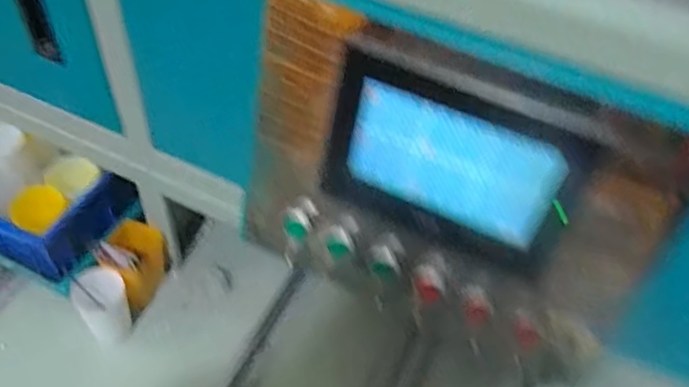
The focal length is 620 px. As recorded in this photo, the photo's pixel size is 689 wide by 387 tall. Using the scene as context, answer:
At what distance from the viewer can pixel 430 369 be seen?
0.826 metres

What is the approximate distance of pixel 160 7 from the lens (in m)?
0.655

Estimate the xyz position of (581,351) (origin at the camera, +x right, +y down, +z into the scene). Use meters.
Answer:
(0.203, 0.135, 0.528)

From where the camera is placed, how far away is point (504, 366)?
79.3 centimetres

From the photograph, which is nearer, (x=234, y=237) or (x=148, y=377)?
(x=148, y=377)

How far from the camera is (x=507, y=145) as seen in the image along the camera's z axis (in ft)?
1.488

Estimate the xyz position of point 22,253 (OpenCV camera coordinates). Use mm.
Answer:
(-409, 76, 785)

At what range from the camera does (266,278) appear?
2.867 feet

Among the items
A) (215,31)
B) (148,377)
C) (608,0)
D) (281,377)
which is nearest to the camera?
(608,0)

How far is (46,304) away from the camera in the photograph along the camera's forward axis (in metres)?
0.827

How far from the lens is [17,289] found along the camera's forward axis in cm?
83.2

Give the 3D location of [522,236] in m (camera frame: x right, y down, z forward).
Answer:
(0.139, 0.033, 0.482)

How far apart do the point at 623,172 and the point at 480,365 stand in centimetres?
43.7

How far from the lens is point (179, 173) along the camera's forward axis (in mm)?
717

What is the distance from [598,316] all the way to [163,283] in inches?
24.26

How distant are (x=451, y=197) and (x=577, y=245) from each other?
0.107 meters

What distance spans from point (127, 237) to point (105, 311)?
103 millimetres

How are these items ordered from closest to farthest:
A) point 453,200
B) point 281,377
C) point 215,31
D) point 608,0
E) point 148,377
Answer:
1. point 608,0
2. point 453,200
3. point 215,31
4. point 148,377
5. point 281,377

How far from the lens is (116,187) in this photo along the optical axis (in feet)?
2.606

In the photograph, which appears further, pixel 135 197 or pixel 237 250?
pixel 237 250

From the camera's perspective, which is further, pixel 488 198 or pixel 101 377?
pixel 101 377

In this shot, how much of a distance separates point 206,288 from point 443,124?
0.553 meters

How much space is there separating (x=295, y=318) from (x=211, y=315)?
0.390ft
